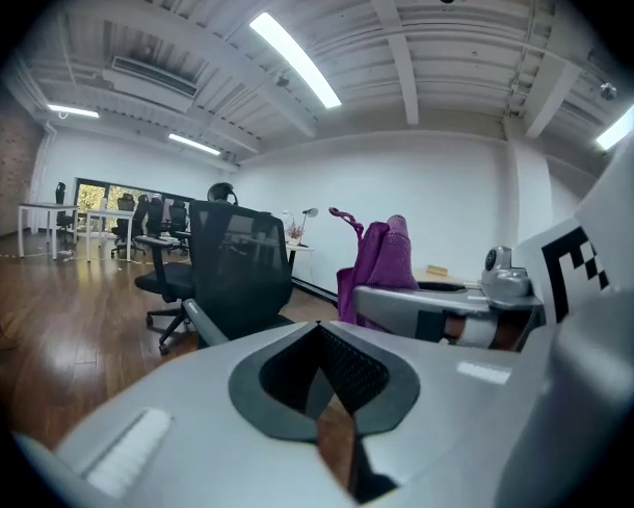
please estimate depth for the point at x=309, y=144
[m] Around 2.57 meters.
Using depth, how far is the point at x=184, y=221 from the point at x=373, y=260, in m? Around 4.14 meters.
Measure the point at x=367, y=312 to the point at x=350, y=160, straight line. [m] Around 2.62 meters.
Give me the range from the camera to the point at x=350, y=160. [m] Around 2.21 meters.
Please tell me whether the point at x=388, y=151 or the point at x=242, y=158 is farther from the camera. The point at x=242, y=158.
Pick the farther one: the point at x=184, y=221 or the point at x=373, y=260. The point at x=184, y=221.
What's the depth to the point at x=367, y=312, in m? Around 0.11 meters.
